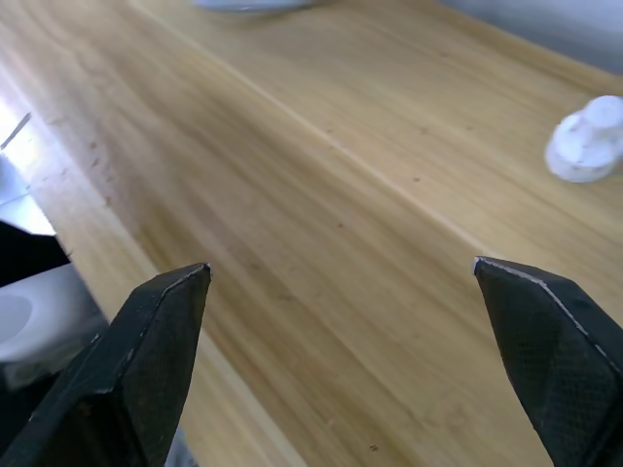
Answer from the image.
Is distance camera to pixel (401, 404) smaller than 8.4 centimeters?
No.
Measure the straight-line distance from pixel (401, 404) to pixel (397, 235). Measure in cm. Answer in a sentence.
Going straight from pixel (401, 404) to pixel (397, 235) covers 7.9 centimeters.
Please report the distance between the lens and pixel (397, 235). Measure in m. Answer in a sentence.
The camera sees pixel (397, 235) at a depth of 0.196 meters.
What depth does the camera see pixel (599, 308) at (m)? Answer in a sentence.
Pixel (599, 308) appears at a camera distance of 0.068 meters.
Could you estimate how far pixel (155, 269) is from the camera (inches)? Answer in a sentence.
Pixel (155, 269) is at a depth of 9.0 inches.
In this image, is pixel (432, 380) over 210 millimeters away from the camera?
No.
